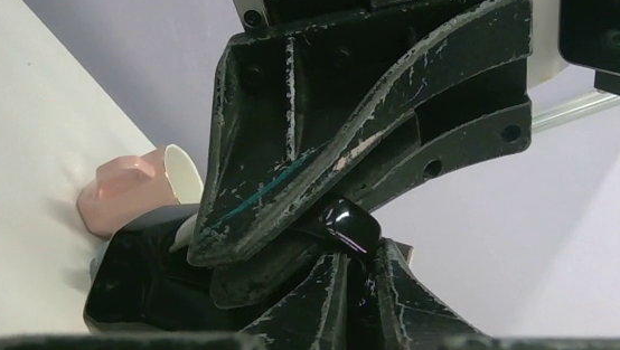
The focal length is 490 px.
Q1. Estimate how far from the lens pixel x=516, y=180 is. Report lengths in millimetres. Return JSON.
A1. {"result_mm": 874}

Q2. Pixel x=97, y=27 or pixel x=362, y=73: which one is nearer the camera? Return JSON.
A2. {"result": "pixel x=362, y=73"}

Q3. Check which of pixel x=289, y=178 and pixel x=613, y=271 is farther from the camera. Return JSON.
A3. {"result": "pixel x=613, y=271"}

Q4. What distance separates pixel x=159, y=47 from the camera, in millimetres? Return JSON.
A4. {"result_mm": 713}

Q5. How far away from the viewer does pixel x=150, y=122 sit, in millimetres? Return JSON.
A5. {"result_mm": 807}

